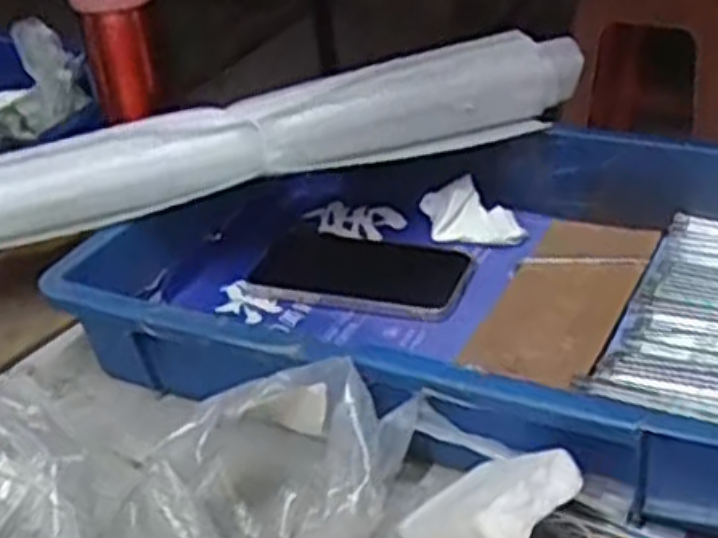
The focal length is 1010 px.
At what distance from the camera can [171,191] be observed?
2.044 ft

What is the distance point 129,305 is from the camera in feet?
1.834

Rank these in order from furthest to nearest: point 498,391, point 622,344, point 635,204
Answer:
point 635,204 → point 622,344 → point 498,391

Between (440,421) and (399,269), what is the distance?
216mm

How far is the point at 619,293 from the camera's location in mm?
618

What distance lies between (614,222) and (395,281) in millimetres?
156

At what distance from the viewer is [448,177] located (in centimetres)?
71.8

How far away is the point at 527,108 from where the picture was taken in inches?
26.11

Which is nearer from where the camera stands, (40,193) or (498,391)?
(498,391)

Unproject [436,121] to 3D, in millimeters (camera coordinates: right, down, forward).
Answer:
(50, -95, 655)

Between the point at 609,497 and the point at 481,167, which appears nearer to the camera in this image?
the point at 609,497

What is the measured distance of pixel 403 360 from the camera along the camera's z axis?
48.3 cm

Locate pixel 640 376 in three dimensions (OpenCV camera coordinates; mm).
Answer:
(156, 60, 548)

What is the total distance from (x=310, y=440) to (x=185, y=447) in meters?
0.084

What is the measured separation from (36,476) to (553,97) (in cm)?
40.4

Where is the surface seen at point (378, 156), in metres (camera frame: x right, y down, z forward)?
(0.013, -0.073, 0.663)

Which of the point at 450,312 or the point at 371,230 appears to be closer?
the point at 450,312

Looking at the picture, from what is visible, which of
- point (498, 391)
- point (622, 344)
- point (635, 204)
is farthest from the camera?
point (635, 204)

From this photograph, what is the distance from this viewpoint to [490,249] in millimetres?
688

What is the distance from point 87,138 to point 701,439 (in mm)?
396

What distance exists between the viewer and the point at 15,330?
0.671 m

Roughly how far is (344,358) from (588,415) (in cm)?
12.3

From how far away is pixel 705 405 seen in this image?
1.704 ft
